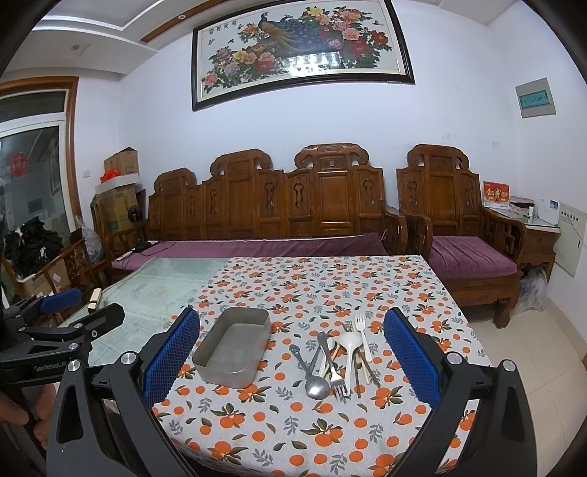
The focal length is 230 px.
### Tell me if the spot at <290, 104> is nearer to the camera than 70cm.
No.

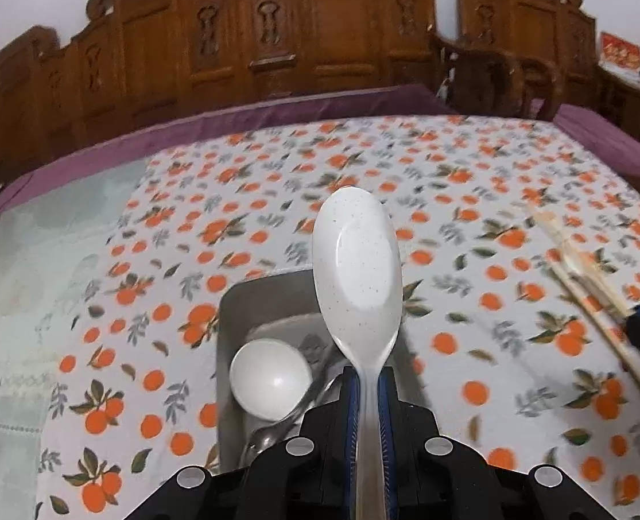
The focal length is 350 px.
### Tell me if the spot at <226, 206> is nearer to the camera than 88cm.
Yes.

